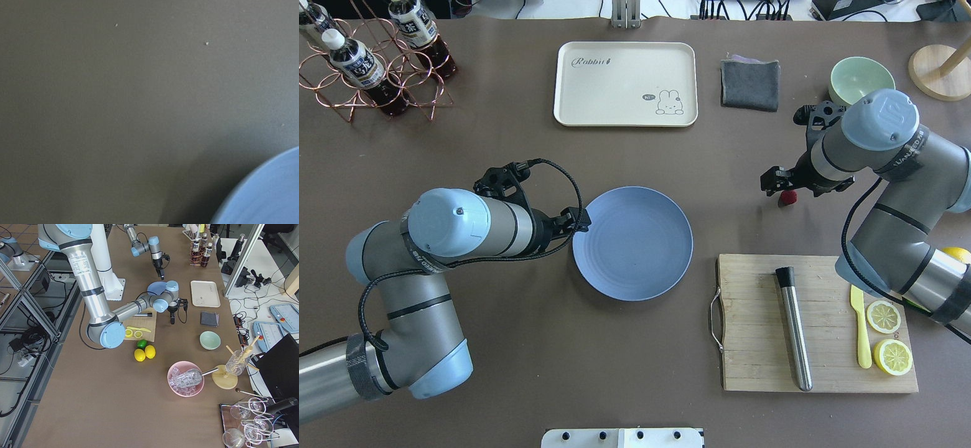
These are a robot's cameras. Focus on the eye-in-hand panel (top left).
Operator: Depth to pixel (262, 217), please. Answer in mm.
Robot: 210 millimetres
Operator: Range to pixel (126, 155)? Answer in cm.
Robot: 19.1 centimetres
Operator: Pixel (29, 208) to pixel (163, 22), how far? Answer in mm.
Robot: 144 millimetres
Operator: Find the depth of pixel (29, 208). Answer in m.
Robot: 0.171 metres
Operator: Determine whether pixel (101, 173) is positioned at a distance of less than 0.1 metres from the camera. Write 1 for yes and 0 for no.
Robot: 0
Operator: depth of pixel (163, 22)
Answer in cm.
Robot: 21.2 centimetres
